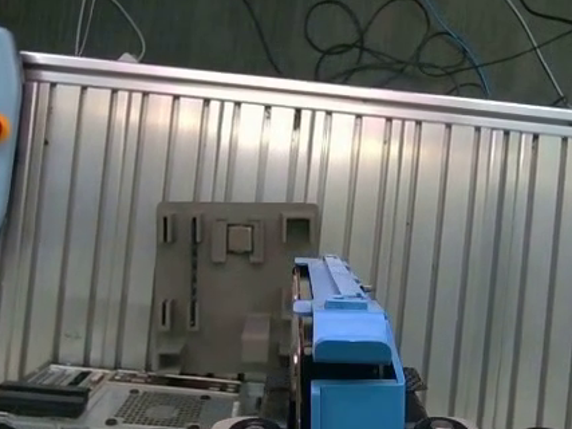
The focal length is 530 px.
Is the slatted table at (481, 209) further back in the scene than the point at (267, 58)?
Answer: no
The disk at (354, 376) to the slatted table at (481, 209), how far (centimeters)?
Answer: around 62.4cm
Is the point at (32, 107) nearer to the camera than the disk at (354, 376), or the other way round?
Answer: the disk at (354, 376)
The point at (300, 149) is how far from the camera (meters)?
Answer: around 0.693m
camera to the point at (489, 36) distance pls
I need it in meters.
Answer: around 1.529m
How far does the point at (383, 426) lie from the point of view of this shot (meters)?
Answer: around 0.118m
